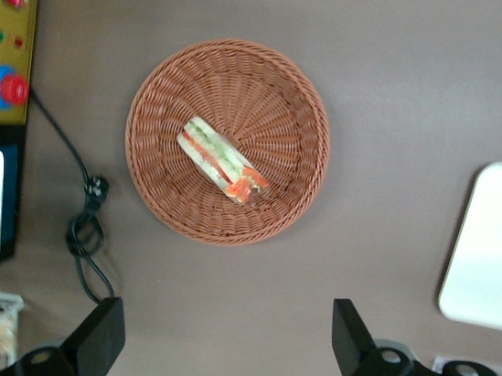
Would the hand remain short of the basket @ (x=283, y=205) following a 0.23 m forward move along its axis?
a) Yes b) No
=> a
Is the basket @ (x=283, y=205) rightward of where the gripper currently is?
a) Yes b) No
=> a
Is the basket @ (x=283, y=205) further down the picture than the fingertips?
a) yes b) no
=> b
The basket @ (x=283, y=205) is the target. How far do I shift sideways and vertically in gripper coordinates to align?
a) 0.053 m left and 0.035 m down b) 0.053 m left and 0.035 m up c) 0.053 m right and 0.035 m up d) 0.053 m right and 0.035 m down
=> d
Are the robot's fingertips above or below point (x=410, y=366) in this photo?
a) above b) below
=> a
